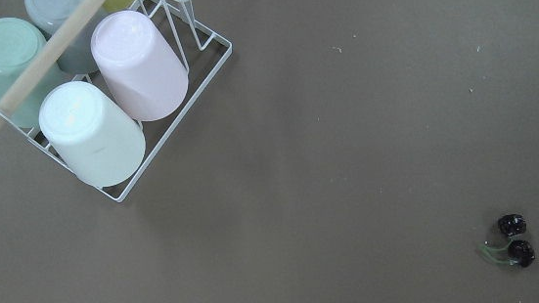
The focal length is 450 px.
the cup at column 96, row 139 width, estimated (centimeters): 6
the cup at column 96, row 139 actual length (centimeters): 10
